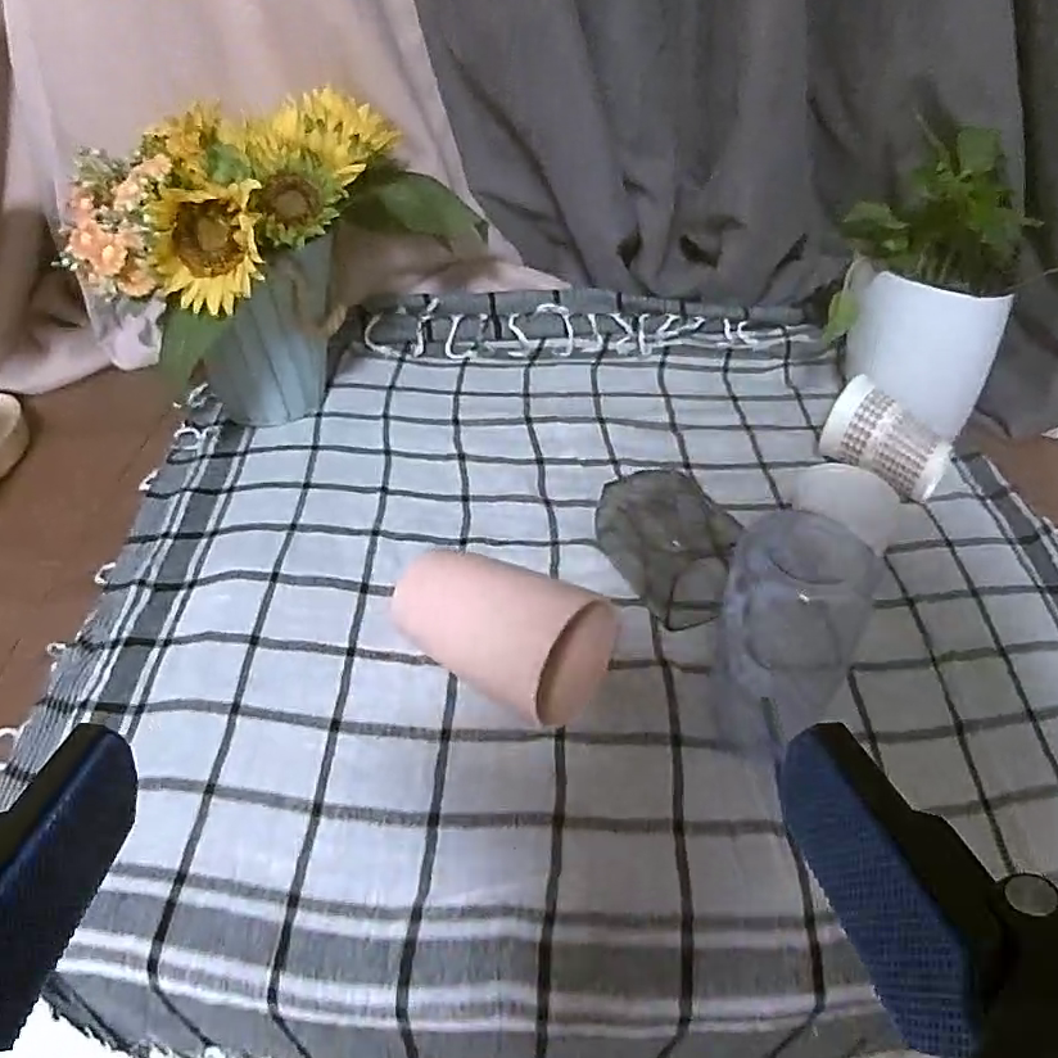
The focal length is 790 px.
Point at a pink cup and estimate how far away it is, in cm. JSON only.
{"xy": [505, 638], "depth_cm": 38.0}
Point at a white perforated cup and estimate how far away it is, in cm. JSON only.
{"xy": [884, 434], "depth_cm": 52.5}
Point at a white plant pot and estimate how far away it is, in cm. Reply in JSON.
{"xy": [928, 339], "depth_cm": 51.5}
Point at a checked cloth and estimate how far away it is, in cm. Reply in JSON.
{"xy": [338, 842], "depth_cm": 35.2}
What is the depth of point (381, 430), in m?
0.652
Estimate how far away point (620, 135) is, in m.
0.633
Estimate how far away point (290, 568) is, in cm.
51.2
